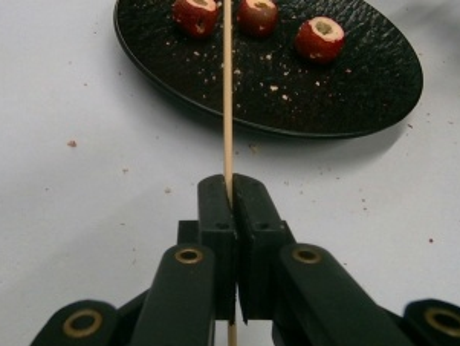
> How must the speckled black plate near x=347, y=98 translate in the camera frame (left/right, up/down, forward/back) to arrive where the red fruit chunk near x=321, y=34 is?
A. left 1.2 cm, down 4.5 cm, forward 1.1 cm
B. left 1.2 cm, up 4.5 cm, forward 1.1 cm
B
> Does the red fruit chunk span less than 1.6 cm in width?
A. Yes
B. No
B
